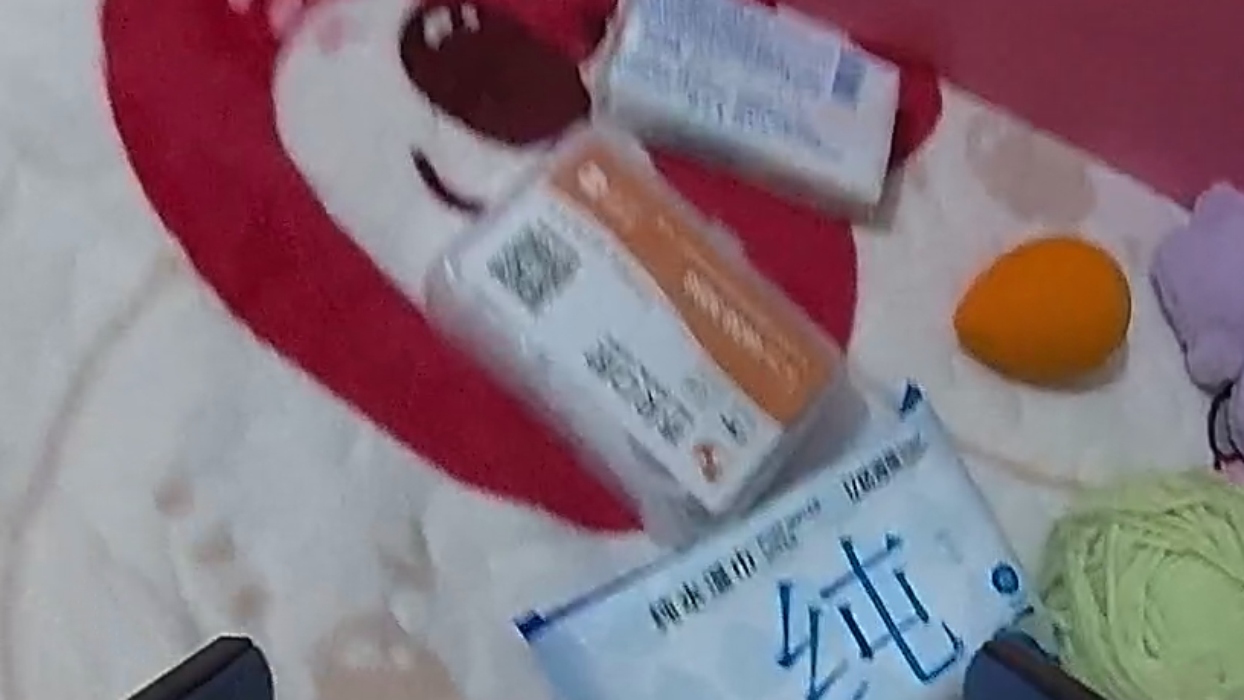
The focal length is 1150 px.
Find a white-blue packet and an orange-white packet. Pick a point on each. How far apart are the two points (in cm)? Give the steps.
White-blue packet: at (747, 87), depth ≈ 28.3 cm
Orange-white packet: at (642, 343), depth ≈ 24.9 cm
Difference across the image ≈ 7.3 cm
Depth difference = 28.3 − 24.9 = 3.4 cm
Distance = √(difference across the image² + depth difference²) = √(7.3² + 3.4²) = 8.1 cm
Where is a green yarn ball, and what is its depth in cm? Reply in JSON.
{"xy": [1235, 606], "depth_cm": 23.1}
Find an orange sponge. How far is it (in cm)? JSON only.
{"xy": [1042, 307], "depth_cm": 28.6}
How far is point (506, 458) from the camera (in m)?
0.258
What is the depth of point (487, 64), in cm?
28.4
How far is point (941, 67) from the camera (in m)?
0.319
